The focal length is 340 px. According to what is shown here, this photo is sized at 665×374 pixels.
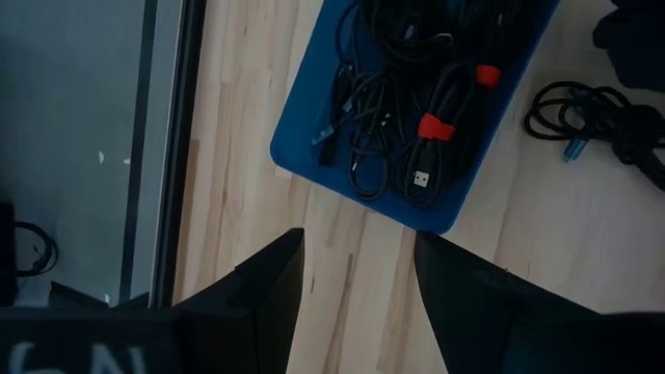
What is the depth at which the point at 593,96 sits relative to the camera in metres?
0.292

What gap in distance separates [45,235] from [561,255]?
7.918ft

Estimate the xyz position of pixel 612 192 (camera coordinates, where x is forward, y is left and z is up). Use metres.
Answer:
(0.301, -0.251, -0.002)

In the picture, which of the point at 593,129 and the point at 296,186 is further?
the point at 296,186

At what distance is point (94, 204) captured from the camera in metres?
1.744

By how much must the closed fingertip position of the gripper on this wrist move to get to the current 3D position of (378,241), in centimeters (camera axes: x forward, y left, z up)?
(26.3, -3.8, -3.8)

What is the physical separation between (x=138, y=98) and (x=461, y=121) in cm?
173.4

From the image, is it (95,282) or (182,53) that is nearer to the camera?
(182,53)

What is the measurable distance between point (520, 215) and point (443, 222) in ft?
0.291

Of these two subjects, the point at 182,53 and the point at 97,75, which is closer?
the point at 182,53

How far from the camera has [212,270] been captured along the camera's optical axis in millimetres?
448

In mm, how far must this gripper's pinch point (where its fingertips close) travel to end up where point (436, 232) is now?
204

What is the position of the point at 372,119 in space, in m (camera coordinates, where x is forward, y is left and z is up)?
(0.302, -0.034, 0.063)

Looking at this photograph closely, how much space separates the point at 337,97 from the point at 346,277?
0.664 feet

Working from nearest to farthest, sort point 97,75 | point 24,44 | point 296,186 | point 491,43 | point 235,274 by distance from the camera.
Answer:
point 235,274 < point 491,43 < point 296,186 < point 97,75 < point 24,44

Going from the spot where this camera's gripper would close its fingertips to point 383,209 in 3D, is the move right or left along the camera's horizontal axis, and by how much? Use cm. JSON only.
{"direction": "right", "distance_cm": 3.5}

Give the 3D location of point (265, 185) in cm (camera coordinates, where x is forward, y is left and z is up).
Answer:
(41.5, 8.5, 0.6)

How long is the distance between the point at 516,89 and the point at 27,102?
8.156 feet

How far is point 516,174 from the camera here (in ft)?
1.066

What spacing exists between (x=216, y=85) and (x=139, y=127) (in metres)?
1.436

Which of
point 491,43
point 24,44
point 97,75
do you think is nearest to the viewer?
point 491,43

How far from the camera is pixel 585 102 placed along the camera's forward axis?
29.5cm

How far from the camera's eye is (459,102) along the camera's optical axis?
287 millimetres

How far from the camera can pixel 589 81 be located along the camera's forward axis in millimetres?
301

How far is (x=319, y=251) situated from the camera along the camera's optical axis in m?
0.396

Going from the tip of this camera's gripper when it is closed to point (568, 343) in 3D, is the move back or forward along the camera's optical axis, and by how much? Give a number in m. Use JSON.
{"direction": "back", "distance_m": 0.062}

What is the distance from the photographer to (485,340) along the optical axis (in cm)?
6.8
